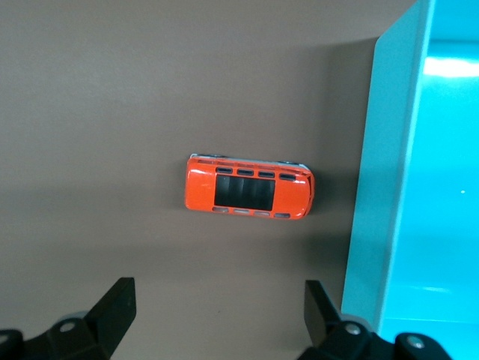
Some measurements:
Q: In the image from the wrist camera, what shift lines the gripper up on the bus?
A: Correction is 1.8 centimetres to the right and 4.4 centimetres up.
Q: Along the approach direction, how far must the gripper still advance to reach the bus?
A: I'd say 9.1 centimetres.
